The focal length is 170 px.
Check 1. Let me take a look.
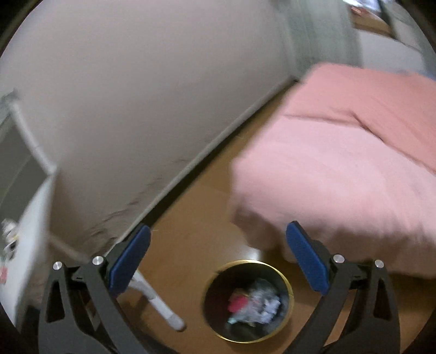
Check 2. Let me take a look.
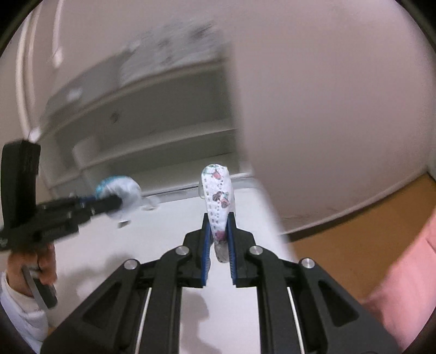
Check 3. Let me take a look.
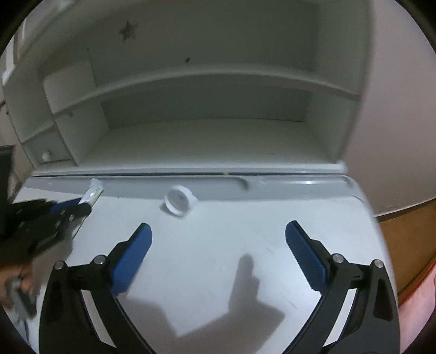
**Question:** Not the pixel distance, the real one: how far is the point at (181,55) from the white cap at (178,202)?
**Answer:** Approx. 26 centimeters.

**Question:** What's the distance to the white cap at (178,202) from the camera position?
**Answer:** Approx. 20 centimeters.

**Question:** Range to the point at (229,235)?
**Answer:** Approx. 17 centimeters.

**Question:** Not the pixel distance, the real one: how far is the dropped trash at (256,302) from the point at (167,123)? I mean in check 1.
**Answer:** Approx. 94 centimeters.

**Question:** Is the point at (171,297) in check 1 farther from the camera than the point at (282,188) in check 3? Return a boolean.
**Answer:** True

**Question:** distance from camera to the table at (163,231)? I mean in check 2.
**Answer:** Approx. 32 centimeters.

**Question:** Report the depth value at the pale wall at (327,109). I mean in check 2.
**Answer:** Approx. 53 centimeters.

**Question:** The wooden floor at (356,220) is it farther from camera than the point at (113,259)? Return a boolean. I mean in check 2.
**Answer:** True

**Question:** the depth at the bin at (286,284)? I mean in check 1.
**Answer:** Approx. 36 centimeters.

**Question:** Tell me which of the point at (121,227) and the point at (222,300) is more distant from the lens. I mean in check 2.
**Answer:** The point at (121,227).

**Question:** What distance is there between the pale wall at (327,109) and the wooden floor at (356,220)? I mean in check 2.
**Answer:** Approx. 92 centimeters.

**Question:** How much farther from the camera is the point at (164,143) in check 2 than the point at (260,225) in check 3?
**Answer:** 22 centimeters.

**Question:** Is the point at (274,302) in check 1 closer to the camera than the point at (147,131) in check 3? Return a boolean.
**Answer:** False

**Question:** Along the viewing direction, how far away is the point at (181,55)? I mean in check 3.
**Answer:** Approx. 24 centimeters.

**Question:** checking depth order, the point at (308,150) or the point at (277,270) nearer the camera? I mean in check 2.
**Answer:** The point at (277,270).

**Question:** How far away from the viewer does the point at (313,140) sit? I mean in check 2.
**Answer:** Approx. 61 centimeters.

